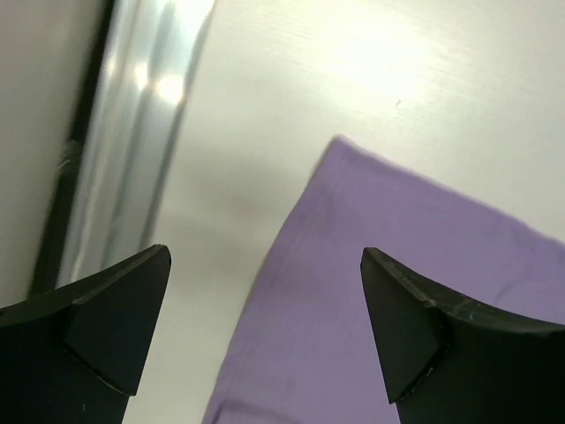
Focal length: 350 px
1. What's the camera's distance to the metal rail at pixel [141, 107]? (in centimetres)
It's 26.6 centimetres away.
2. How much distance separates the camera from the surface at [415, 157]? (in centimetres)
26.2 centimetres, roughly.
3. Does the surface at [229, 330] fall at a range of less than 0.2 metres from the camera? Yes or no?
no
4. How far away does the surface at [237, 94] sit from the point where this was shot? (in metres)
That's 0.253 metres.
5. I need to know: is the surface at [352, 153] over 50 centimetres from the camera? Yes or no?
no
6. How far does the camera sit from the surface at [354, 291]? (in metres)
0.296 metres from the camera.
